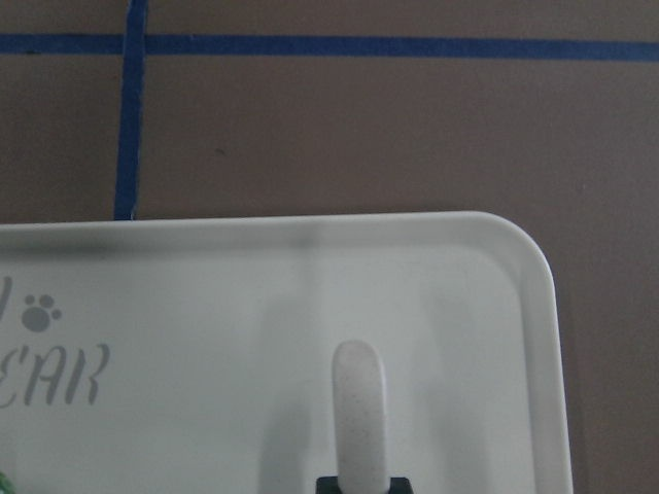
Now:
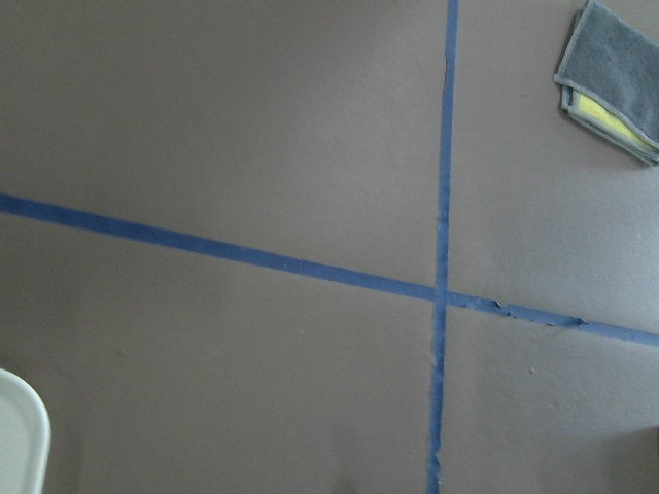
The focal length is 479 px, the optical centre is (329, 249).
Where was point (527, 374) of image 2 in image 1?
out of view
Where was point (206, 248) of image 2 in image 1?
[639, 56]
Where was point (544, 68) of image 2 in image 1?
out of view
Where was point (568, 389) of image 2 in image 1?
out of view
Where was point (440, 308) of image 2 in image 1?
out of view
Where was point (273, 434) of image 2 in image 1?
out of view
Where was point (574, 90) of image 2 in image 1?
out of view
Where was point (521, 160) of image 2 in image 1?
out of view
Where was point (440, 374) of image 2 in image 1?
out of view
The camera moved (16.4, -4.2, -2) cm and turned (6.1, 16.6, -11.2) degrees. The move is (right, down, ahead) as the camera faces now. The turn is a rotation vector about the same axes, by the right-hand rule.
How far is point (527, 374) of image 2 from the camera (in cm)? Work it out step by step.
Match in image 1: out of view, so can't triangulate
Depth by eye ≈ 35.3 cm
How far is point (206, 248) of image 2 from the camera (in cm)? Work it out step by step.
Match in image 1: (639, 56)
Lens distortion: small
Without the rotation = (639, 56) rotated by (-6.1, -16.6, 11.2) degrees = (485, 175)
Disparity in x = 485 - 206 = 279 px
Pixels from centre = 485 - 329 = 156 px
Depth = (focal length * move right - pixels from centre * move ahead) / disparity = (479 * 16.4 - 156 * (-2)) / 279 = (7855.6 - (-312)) / 279 = 8167.6 / 279 = 29.3 cm
